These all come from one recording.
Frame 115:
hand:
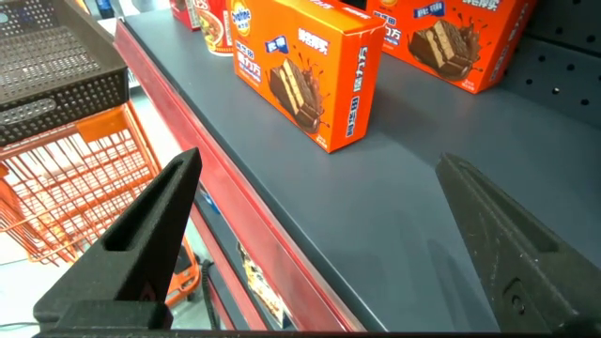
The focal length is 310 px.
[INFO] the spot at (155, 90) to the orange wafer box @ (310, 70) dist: 23.5 centimeters.
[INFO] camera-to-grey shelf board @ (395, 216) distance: 22.5 centimeters.
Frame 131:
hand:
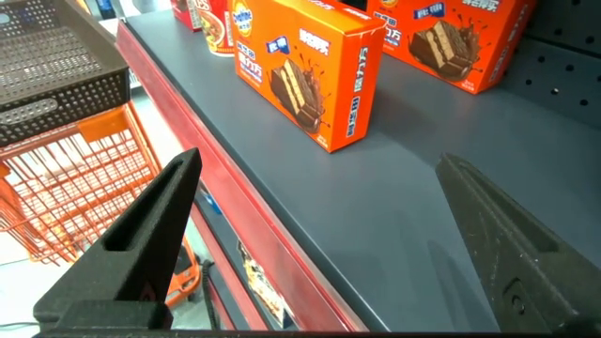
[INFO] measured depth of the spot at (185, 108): 32.4 centimeters.
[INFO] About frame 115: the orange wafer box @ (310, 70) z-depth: 25.1 centimeters.
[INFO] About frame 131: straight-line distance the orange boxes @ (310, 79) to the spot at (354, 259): 14.7 centimeters.
